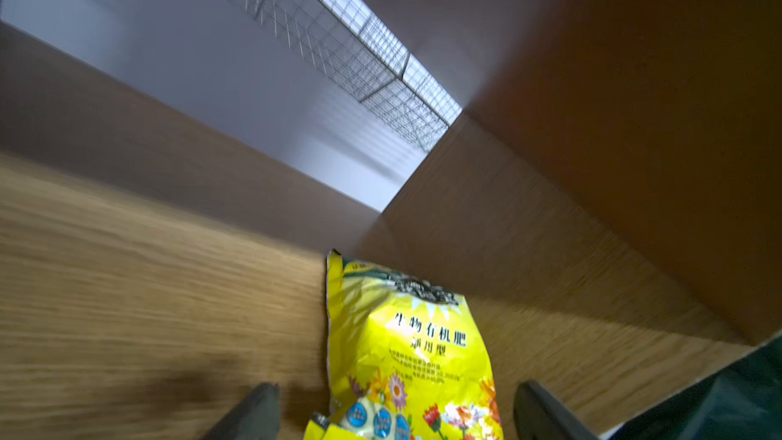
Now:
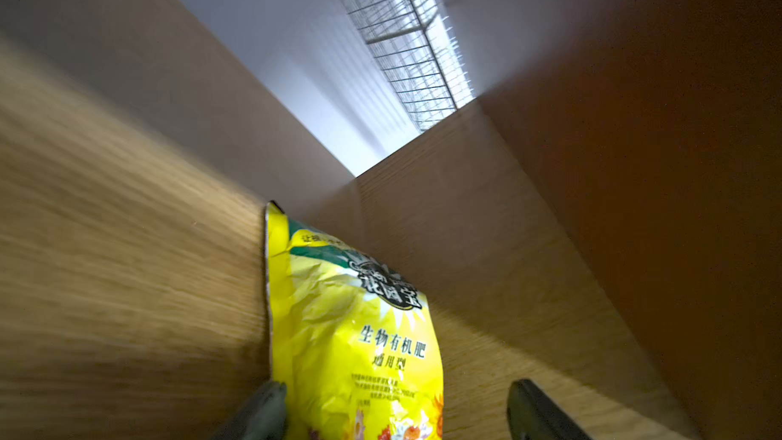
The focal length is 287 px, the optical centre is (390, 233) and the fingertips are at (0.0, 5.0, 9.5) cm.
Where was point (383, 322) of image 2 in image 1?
[416, 311]
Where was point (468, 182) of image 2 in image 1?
[474, 185]
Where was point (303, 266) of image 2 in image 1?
[351, 283]
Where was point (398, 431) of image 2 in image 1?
[447, 411]
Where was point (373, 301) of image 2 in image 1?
[404, 297]
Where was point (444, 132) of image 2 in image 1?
[445, 148]
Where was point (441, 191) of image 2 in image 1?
[453, 201]
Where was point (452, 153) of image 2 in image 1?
[456, 162]
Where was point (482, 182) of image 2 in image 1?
[488, 178]
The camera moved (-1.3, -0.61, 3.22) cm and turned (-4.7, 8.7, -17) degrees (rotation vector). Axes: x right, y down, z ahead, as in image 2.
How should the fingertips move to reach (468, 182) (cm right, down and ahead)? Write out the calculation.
In image 1: (474, 185)
Lens distortion: small
Corrected for the turn = (474, 185) rotated by (4.7, -8.7, 17) degrees = (443, 183)
Parallax in x = 443 - 468 = -25 px
Pixels from centre = 443 - 390 = 53 px
Depth = (focal length * move right - pixels from centre * move ahead) / parallax = (287 * (-1.3) - 53 * 3.22) / (-25) = (-373.1 - 170.66) / (-25) = -543.76 / (-25) = 21.8 cm
Right of the camera ~ 6.0 cm
Down from the camera ~ -3.6 cm
Offset = (right, down, depth) - fingertips = (6.0, -3.6, 21.8) - (0.0, 5.0, 9.5) = (6.0, -8.6, 12.3) cm
Between the fingers? no
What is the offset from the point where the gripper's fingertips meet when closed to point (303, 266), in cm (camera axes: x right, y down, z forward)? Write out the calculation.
In image 1: (351, 283)
Lens distortion: small, but non-square pixels can throw off triangulation
Depth ~ 11.6 cm
Right of the camera = (x - centre x) * depth / focal length = (303 - 390) * 11.6 / 287 = -3.5 cm
Down from the camera = (y - centre y) * depth / focal length = (266 - 233) * 11.6 / 287 = 1.3 cm
Offset = (right, down, depth) - fingertips = (-3.5, 1.3, 11.6) - (0.0, 5.0, 9.5) = (-3.5, -3.7, 2.1) cm
Between the fingers? no
